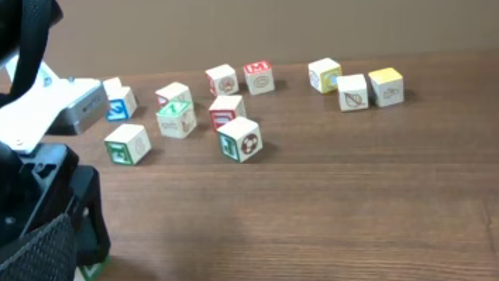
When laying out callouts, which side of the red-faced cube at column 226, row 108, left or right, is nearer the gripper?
right
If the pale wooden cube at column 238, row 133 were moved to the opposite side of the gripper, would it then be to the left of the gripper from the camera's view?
no
